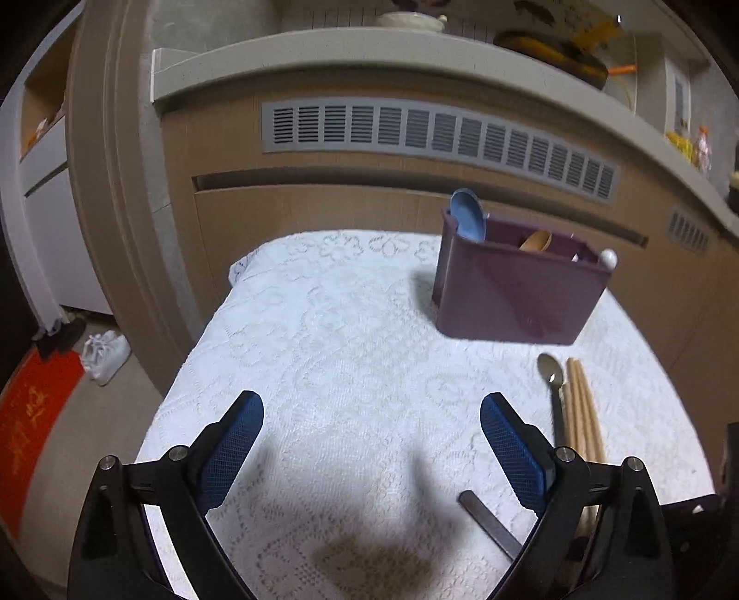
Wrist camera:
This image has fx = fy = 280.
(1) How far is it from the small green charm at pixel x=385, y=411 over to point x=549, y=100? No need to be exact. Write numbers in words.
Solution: not in the image
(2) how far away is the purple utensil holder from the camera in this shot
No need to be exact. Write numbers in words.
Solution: twenty-four centimetres
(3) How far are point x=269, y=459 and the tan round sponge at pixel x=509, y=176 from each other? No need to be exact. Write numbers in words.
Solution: no tan round sponge visible
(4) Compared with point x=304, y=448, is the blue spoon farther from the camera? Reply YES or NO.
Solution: YES
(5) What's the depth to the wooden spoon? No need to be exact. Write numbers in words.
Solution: twenty-four centimetres
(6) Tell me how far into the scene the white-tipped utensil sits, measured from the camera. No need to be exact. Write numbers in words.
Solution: twenty-one centimetres
